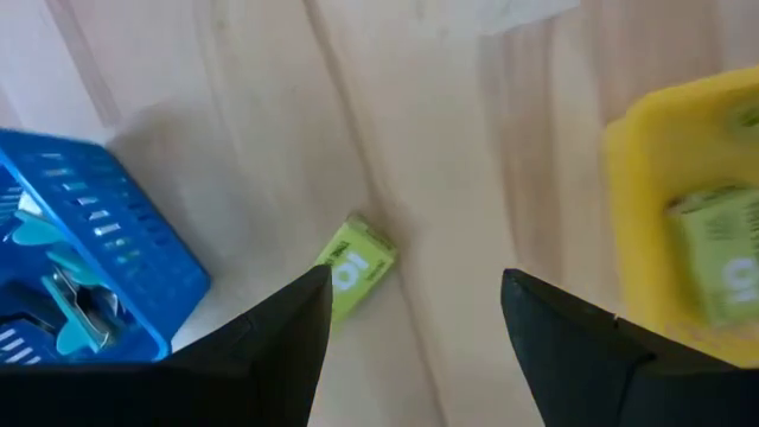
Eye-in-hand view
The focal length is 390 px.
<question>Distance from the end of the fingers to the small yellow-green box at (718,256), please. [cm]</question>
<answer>15.3</answer>
